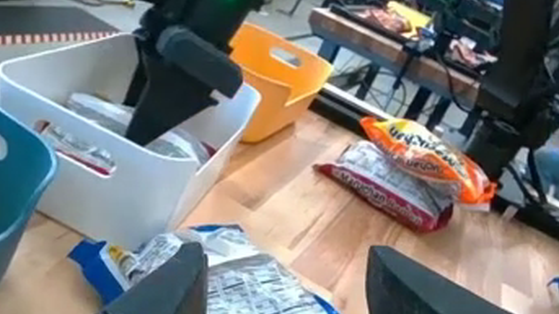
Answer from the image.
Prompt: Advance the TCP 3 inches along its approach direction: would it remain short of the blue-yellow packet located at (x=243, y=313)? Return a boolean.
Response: true

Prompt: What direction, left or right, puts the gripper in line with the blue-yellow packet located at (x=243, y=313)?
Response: left

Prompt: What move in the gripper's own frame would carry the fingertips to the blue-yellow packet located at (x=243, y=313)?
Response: left by 0.5 inches, down by 4.2 inches, forward by 5.6 inches

